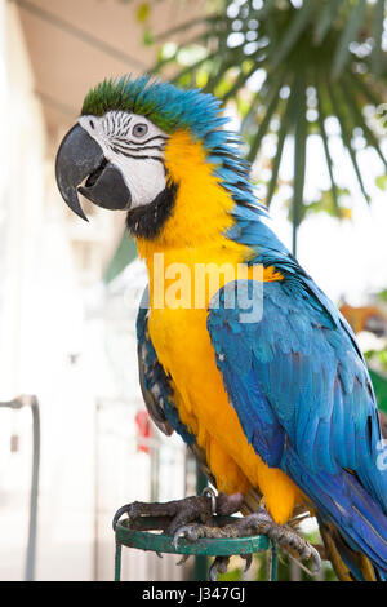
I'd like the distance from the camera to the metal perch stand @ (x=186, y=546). Approximately 764 millimetres
